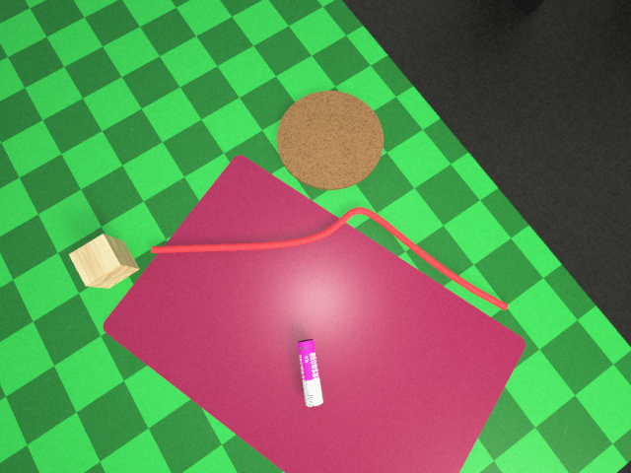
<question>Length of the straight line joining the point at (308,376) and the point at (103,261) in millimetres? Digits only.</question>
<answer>192</answer>
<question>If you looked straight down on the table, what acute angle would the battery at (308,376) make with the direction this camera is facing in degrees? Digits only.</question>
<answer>8</answer>
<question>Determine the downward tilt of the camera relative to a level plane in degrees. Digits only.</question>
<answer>78</answer>
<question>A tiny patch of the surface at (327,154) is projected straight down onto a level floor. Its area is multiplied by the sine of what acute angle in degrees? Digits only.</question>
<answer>90</answer>
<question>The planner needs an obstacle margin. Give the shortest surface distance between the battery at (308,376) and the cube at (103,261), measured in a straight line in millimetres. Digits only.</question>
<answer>157</answer>
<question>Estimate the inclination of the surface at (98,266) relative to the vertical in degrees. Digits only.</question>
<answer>90</answer>
